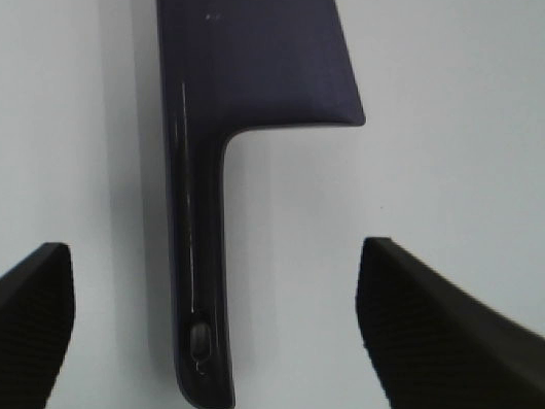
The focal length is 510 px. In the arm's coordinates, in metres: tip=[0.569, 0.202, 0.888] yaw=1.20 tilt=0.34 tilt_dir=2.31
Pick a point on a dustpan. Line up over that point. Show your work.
Dustpan: at (248, 32)
Going straight down, the gripper lands at: (160, 180)
Error right in the image ≈ 0.055 m
Error up in the image ≈ 0.089 m
Image right, in the arm's axes = (cos(yaw), sin(yaw)) = (cos(1.20), sin(1.20)) = (0.362, 0.932)
Image up, in the arm's axes = (-sin(yaw), cos(yaw)) = (-0.932, 0.362)
Move = error right × image right + error up × image up = 0.055 × (0.362, 0.932) + 0.089 × (-0.932, 0.362) = (-0.063, 0.083) m
Target = tip + move = (0.569, 0.202) + (-0.063, 0.083) = (0.506, 0.285) m
Distance to move = √((-0.063)² + 0.083²) = 0.104 m
Lined up already (within 0.02 m)? 0.104 ≥ 0.02, so no
